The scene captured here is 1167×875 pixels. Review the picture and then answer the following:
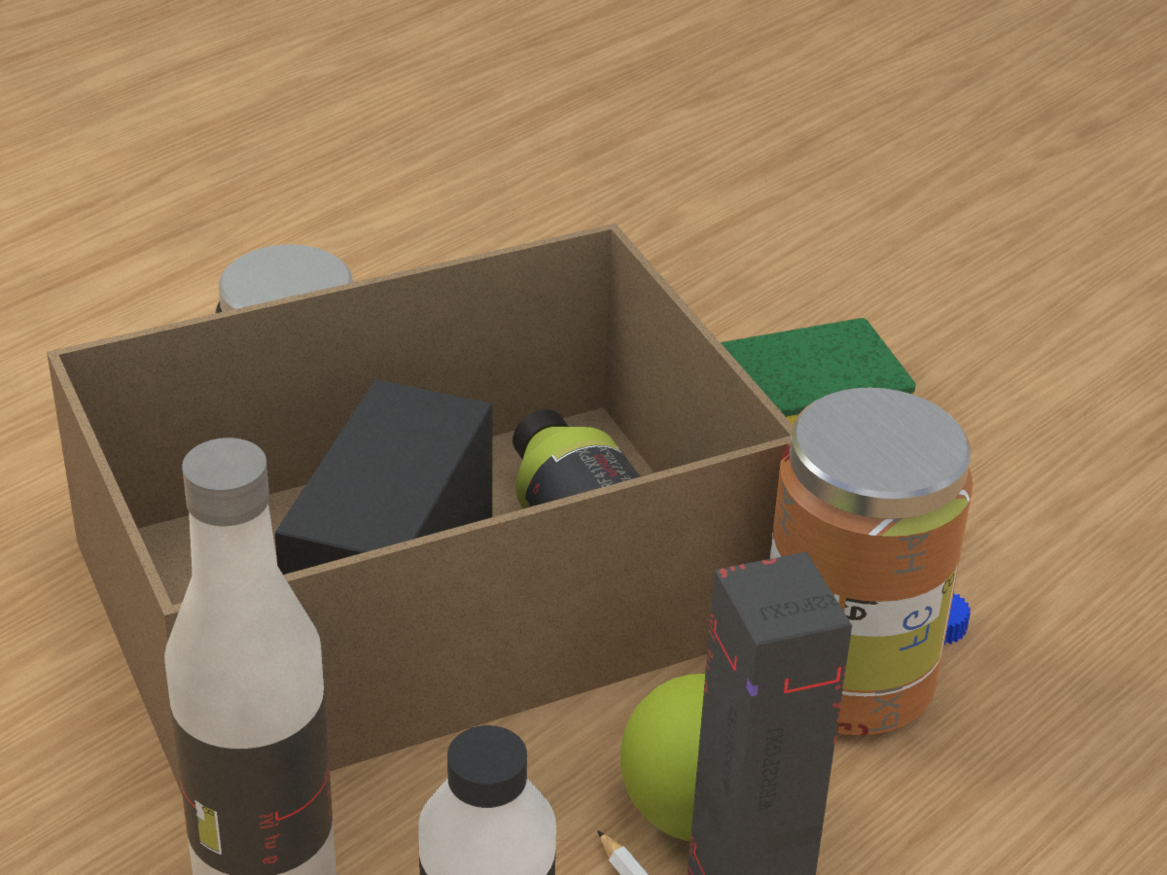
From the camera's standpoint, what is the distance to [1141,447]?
1152 millimetres

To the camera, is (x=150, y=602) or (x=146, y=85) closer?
(x=150, y=602)

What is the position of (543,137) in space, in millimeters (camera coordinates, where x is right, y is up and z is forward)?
(-27, 202, 1403)

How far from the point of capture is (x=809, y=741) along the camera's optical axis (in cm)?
79.4

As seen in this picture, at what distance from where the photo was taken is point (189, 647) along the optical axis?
784 mm

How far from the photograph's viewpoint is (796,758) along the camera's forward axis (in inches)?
31.42

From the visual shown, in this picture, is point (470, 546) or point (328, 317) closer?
point (470, 546)

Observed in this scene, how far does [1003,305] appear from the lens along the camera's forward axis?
1259 millimetres

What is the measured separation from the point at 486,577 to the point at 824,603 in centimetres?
19.7

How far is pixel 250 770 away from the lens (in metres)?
0.807

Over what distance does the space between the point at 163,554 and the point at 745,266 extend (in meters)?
0.421

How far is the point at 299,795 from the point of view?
82.7cm

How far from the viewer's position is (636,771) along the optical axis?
0.892 meters

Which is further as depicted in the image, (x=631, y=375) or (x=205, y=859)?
(x=631, y=375)

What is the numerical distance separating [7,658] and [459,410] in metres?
0.246

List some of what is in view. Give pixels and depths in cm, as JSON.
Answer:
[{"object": "jar", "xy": [879, 538], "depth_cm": 89.1}]

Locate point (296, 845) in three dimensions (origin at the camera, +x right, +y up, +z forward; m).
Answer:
(-0.116, -0.165, 0.842)

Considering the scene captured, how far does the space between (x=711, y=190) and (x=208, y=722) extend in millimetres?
664
